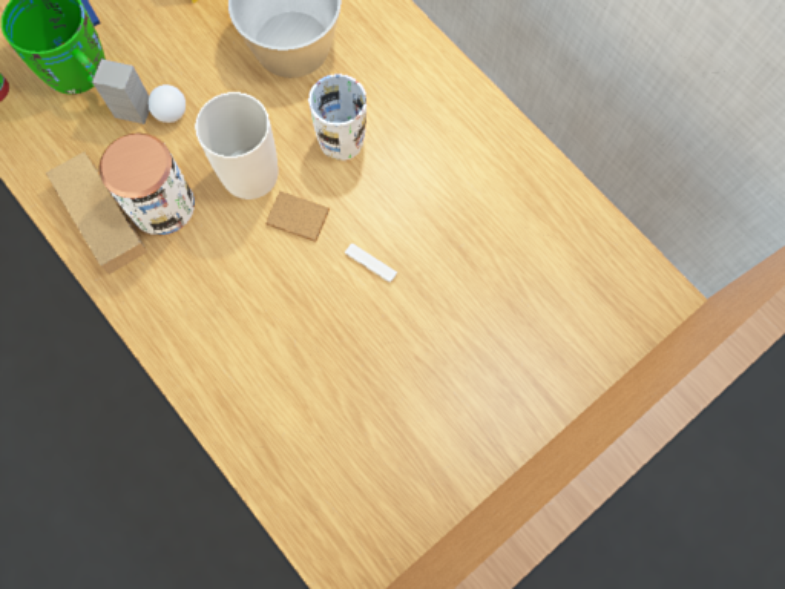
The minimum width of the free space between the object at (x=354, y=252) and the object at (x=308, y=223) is 3.7 centimeters.
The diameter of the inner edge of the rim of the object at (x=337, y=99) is 5.9 centimeters.
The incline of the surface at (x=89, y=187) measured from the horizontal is 0 degrees.
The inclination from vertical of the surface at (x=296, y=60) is 12 degrees.
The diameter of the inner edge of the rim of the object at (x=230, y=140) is 7.4 centimeters.
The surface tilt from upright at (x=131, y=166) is 90 degrees.
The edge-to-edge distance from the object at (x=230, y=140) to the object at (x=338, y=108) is 4.7 centimeters.
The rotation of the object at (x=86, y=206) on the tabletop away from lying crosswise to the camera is 56 degrees.
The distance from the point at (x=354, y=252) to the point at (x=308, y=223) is 6.4 centimeters.
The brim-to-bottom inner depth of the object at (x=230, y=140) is 11.1 centimeters.
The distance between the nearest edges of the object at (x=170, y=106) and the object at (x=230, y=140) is 7.0 centimeters.
